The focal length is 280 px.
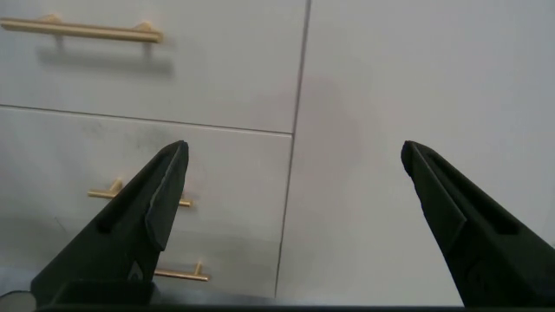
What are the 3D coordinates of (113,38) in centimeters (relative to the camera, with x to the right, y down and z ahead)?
(-16.0, -11.5, 27.8)

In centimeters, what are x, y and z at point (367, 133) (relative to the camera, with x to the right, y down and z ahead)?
(11.9, -2.8, 36.8)

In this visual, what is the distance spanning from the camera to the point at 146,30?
10.83 inches

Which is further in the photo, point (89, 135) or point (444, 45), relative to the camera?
point (89, 135)

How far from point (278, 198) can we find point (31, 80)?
35.3cm

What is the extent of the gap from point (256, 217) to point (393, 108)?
28.0cm

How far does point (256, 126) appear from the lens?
1.198 feet

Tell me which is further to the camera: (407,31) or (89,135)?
(89,135)

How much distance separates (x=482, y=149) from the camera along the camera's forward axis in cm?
37.8

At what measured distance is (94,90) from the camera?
0.337 m

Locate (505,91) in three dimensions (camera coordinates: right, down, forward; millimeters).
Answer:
(260, -72, 319)

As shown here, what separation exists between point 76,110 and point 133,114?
0.238 feet

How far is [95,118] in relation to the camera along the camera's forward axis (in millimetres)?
364

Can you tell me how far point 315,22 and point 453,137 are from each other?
0.778 ft

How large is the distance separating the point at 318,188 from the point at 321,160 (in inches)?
2.30

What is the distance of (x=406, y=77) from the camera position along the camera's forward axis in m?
0.313

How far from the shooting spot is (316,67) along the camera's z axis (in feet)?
1.018

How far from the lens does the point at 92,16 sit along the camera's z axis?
28.1 centimetres

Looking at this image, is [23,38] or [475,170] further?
[475,170]

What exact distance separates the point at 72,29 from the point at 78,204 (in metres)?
0.333

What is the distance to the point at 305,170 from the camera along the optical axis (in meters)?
0.416
